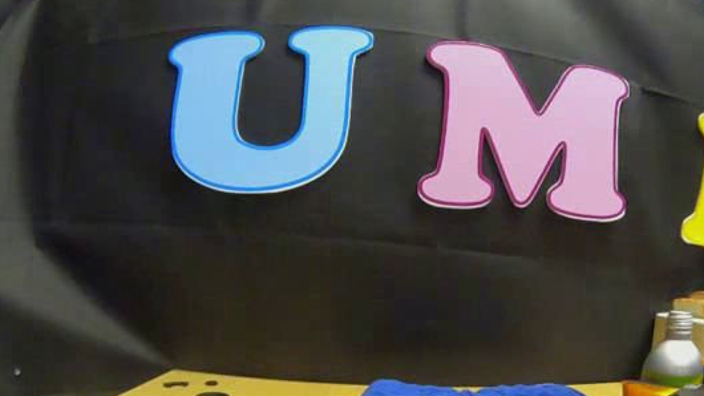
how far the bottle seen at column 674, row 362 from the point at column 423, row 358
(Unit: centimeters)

43.7

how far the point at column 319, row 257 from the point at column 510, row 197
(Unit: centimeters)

32.3

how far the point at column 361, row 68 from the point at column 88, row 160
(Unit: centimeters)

50.1

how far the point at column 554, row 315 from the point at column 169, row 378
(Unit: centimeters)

69.4

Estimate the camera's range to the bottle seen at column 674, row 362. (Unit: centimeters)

26.5

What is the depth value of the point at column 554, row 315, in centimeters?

63.5

